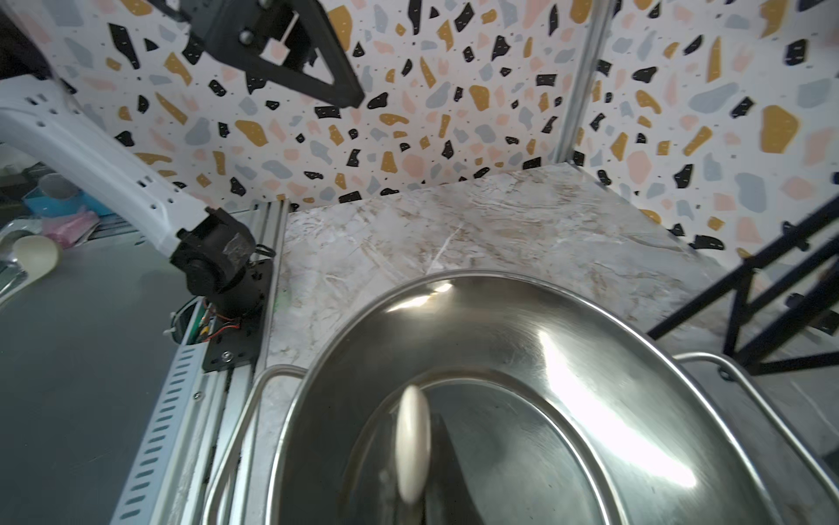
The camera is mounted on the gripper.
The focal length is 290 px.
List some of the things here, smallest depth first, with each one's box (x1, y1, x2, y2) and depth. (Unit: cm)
1. large metal pan: [204, 271, 839, 525]; 28.0 cm
2. pink plastic object: [42, 210, 100, 248]; 60.9 cm

